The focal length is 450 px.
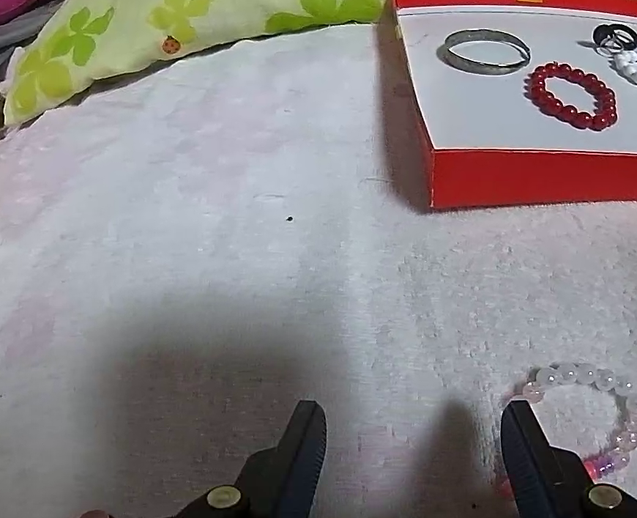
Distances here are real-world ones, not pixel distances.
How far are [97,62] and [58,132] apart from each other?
3.00 inches

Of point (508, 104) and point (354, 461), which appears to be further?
point (508, 104)

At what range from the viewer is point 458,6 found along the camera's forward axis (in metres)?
0.34

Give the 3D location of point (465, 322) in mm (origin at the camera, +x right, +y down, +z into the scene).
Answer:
(54, 24, 160)

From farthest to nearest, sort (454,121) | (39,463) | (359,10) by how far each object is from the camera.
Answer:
(359,10)
(454,121)
(39,463)

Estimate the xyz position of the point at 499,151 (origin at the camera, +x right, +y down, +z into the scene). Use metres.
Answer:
(0.071, -0.045, 0.167)

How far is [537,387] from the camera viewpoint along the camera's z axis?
135mm

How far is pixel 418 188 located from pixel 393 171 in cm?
1.9

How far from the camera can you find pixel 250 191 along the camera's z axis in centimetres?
23.1

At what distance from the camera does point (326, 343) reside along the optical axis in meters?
0.17

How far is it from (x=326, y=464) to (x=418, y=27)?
12.90 inches

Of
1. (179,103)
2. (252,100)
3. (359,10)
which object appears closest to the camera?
(252,100)

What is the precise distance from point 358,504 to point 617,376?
0.335 feet

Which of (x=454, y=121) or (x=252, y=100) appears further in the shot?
(x=252, y=100)

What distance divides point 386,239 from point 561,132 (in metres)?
0.12

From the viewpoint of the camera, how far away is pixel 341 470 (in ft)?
0.44

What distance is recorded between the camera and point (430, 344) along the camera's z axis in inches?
6.20

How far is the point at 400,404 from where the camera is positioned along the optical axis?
14.5 centimetres

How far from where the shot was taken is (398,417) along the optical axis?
5.60 inches

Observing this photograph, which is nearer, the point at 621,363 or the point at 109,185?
the point at 621,363

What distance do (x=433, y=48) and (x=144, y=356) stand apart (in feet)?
0.90

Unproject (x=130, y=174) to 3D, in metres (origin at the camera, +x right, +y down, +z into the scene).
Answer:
(-0.122, -0.055, 0.268)

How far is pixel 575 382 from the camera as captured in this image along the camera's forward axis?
134mm
